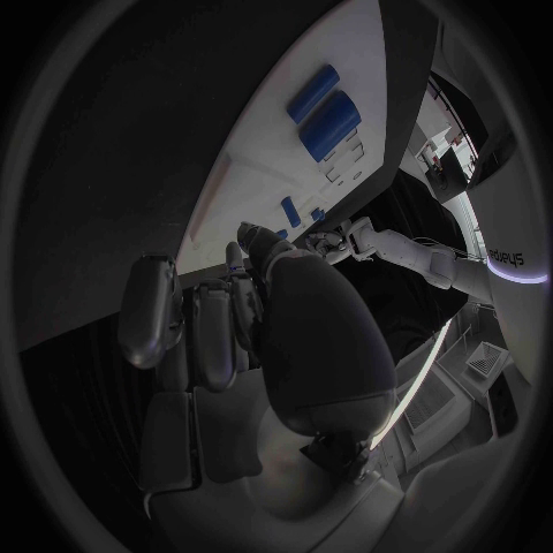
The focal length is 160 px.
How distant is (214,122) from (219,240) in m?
0.133

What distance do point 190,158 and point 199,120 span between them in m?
0.030

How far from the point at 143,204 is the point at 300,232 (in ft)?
1.310

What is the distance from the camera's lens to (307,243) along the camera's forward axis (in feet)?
1.972

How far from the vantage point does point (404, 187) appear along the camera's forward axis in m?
0.994

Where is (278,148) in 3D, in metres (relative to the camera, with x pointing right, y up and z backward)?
(0.006, 0.106, -0.140)

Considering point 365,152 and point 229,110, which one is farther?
point 365,152

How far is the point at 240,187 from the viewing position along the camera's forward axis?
0.148m

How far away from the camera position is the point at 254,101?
87 mm

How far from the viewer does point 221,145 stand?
4.49 inches

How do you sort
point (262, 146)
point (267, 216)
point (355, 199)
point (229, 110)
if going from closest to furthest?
point (229, 110) < point (262, 146) < point (267, 216) < point (355, 199)

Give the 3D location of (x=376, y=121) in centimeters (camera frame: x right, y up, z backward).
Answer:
(15.2, 18.2, -15.4)

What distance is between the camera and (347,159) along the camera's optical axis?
0.188 metres

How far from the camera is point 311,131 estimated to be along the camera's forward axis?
12.1 centimetres

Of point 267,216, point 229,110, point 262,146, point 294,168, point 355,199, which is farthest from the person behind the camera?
point 355,199

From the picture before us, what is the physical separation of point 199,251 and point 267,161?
15.5cm

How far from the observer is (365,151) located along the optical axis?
0.218m

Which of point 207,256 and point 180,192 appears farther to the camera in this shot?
point 207,256

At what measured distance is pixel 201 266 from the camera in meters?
0.284

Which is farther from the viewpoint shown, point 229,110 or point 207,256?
point 207,256

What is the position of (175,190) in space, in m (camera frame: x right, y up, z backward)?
(-0.094, 0.066, -0.124)

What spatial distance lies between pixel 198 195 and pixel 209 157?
0.041 metres

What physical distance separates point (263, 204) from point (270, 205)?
0.016 metres
